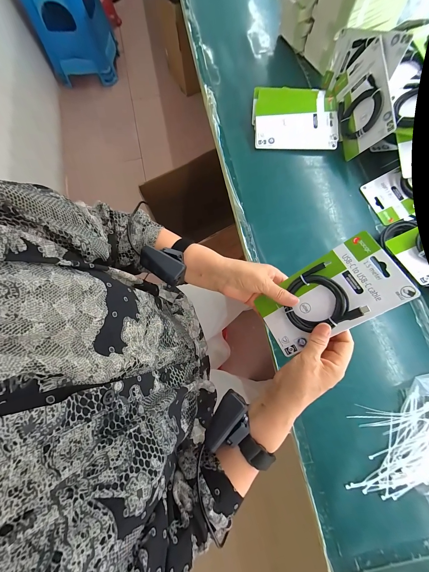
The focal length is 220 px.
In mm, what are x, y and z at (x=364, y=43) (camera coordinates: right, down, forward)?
(300, -485, 433)

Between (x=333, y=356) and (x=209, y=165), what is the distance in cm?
75.5

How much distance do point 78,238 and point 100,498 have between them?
0.765 ft

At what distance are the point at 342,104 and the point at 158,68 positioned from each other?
5.090 feet

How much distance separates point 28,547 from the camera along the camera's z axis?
0.404 feet

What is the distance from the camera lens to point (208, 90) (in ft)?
1.798

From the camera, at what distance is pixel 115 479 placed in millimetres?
168

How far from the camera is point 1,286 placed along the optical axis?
0.145 meters

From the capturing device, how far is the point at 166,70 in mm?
1426

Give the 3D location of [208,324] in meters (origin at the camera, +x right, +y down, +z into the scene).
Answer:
(-0.018, 0.106, 0.598)

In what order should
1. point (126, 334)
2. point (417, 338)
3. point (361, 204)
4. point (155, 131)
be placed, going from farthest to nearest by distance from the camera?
point (155, 131), point (361, 204), point (417, 338), point (126, 334)

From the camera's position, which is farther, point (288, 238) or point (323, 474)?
point (288, 238)

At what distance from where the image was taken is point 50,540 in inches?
5.11

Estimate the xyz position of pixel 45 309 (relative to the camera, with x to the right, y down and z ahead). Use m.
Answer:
(-0.129, 0.018, 0.165)

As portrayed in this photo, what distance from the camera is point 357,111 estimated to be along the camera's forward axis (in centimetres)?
45.4

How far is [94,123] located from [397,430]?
2.383 meters

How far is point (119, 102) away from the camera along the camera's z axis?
5.293ft

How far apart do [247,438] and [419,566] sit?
1.047 ft

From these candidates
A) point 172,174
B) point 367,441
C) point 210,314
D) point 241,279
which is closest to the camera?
point 241,279

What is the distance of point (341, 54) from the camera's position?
1.604 ft

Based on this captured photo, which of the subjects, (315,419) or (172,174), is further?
(172,174)

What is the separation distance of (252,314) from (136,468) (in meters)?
0.847

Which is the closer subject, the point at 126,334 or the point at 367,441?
the point at 126,334
